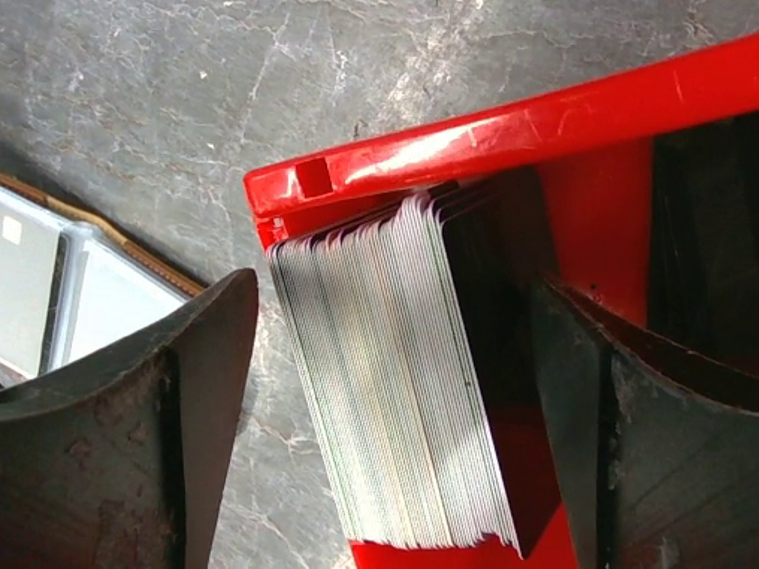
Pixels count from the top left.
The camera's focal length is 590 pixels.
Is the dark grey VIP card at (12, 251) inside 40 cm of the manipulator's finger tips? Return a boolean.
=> True
